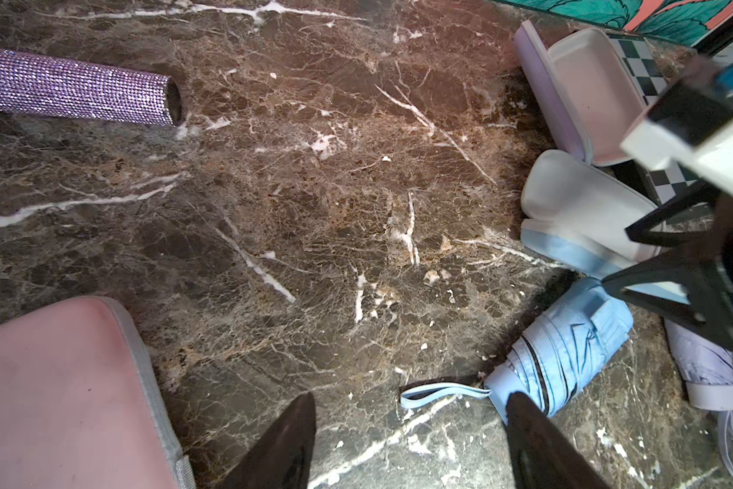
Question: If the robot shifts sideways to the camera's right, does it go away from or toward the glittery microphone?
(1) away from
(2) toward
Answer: 1

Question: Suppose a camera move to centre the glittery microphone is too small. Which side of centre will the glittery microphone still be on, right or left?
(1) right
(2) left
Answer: 2

